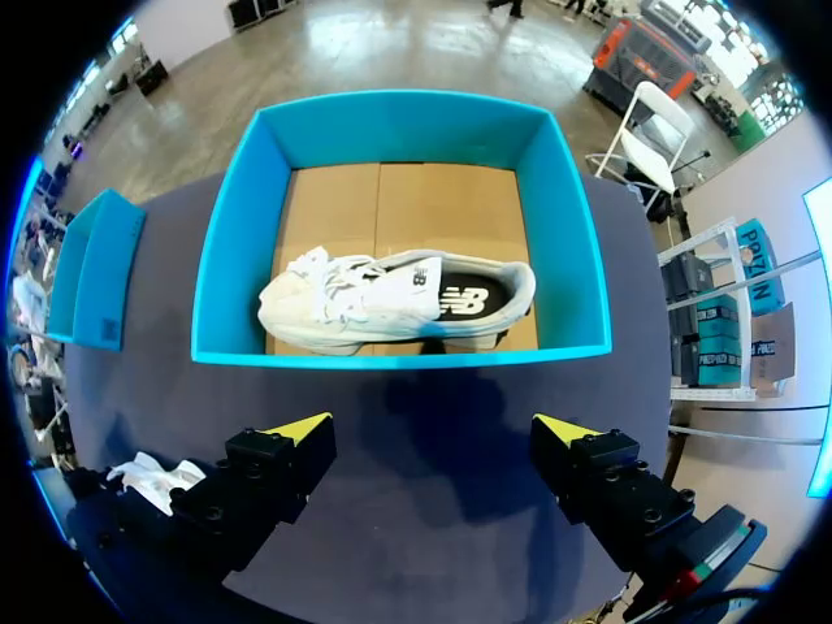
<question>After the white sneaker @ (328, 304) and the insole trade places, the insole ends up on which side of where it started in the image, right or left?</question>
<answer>left</answer>
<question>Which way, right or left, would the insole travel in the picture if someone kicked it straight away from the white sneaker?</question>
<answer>right</answer>
